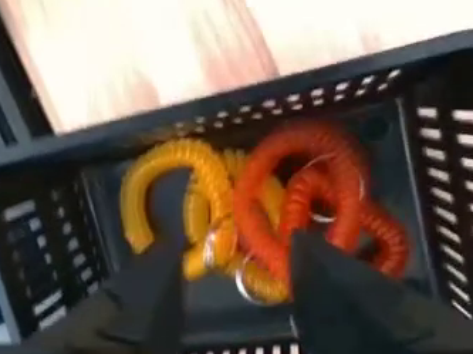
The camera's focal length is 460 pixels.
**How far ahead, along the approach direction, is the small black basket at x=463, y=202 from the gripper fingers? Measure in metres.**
0.030 metres

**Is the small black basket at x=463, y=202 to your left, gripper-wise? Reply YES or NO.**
NO

